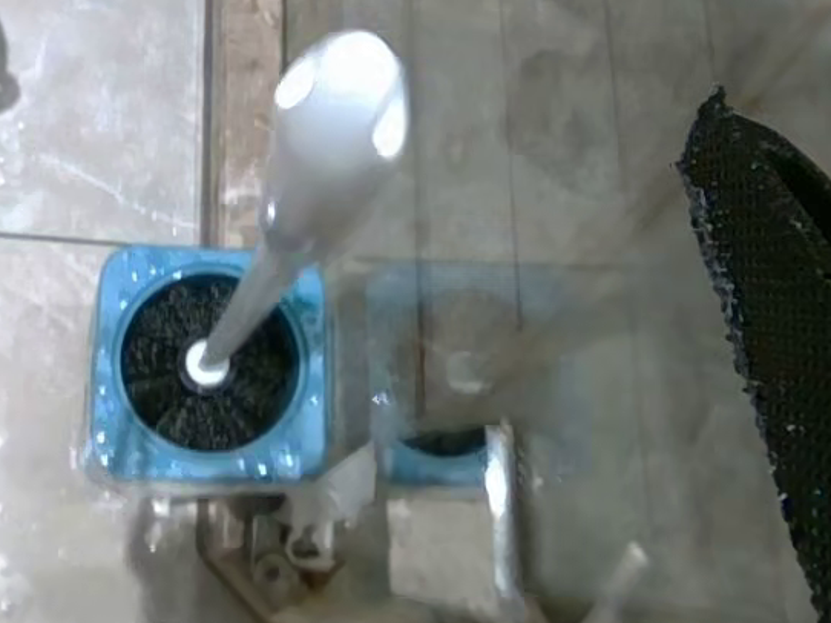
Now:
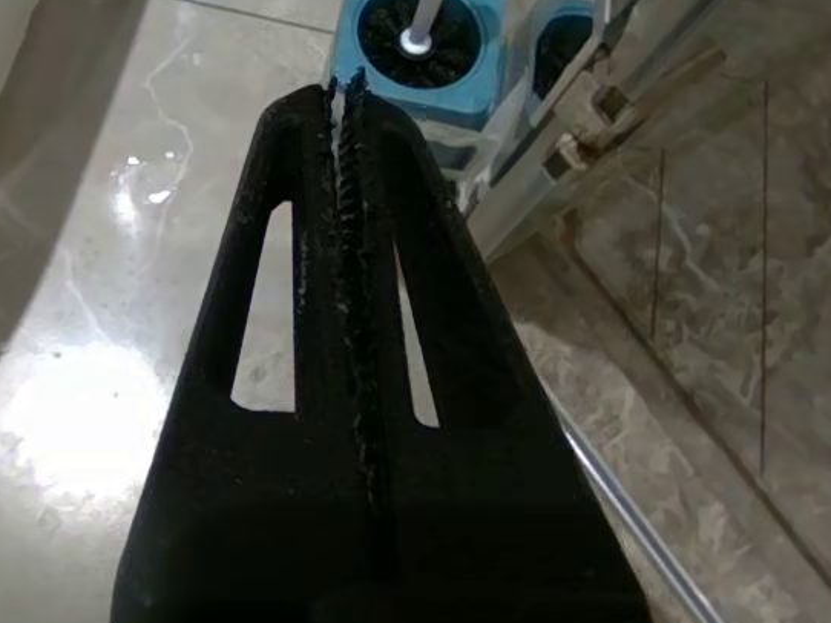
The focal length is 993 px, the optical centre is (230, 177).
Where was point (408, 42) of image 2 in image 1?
[197, 367]
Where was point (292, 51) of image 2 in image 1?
[46, 279]
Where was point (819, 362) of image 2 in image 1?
[728, 592]
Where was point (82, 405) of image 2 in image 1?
out of view
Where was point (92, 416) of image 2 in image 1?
out of view
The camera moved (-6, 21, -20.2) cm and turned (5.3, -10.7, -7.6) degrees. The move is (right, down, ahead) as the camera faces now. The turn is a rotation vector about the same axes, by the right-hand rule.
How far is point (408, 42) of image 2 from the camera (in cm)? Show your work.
Match in image 1: (197, 367)
Lens distortion: small
With the camera's turn undone = (197, 367) rotated by (-5.3, 10.7, 7.6) degrees = (353, 473)
Shift in y = 473 - 42 = 431 px
Pixels from centre = 473 - 177 = 296 px
Depth = (focal length * move down - pixels from centre * move ahead) / shift = (993 * 21 - 296 * (-20.2)) / 431 = (20853 - (-5979.2)) / 431 = 26832.2 / 431 = 62.3 cm
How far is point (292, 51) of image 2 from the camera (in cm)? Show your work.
Match in image 1: (46, 279)
Lens distortion: small
With the camera's turn undone = (46, 279) rotated by (-5.3, 10.7, 7.6) degrees = (214, 357)
Shift in y = 357 - 51 = 306 px
Pixels from centre = 357 - 177 = 180 px
Depth = (focal length * move down - pixels from centre * move ahead) / shift = (993 * 21 - 180 * (-20.2)) / 306 = (20853 - (-3636)) / 306 = 24489 / 306 = 80.0 cm
